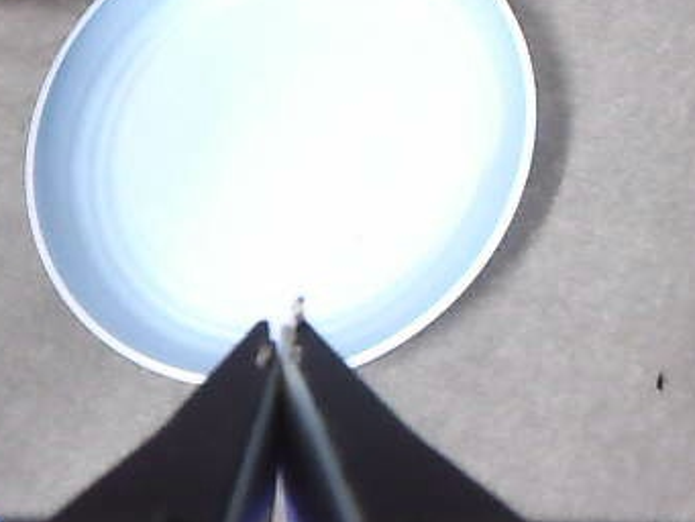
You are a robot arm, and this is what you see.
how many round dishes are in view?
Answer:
There is one round dish in view.
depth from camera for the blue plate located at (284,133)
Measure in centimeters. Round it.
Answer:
36
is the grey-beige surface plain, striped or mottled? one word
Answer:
mottled
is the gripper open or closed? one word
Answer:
closed
